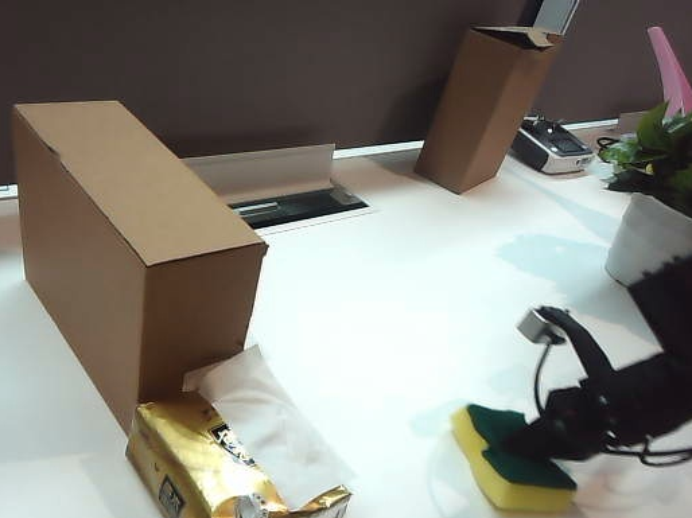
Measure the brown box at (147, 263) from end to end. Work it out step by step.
Actual size ≈ 25.4 cm
Edges: (45, 103), (210, 362)
Size in the image = √((210 - 45)² + (362 - 103)²) = 307 px
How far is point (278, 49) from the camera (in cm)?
79.2
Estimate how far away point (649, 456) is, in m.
0.598
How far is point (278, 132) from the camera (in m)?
0.885
